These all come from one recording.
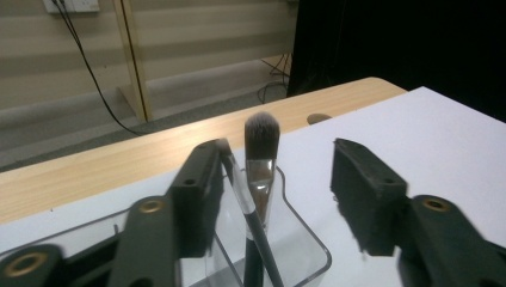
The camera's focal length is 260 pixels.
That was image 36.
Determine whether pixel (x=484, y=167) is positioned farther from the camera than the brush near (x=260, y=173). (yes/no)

Yes.

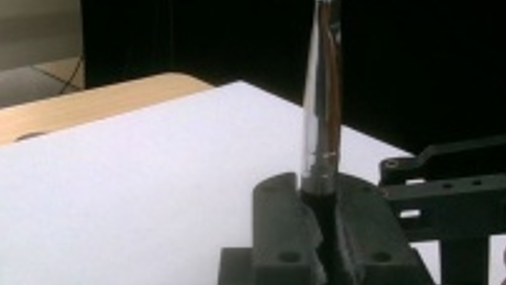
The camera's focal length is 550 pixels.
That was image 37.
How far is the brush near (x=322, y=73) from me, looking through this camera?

9.2 cm.

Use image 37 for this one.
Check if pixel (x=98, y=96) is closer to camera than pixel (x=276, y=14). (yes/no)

Yes.

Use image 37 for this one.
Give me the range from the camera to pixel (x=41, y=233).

33.8 cm.

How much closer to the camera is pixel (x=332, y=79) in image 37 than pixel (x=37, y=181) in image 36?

17.7 cm.

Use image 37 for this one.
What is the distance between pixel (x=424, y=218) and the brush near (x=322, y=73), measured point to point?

11.3 cm.

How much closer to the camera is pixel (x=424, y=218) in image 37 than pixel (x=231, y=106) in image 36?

154.2 cm.

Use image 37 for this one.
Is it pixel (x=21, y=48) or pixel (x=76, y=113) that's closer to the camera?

Pixel (x=76, y=113).

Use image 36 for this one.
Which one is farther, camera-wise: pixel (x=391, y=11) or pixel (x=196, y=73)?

Pixel (x=196, y=73).

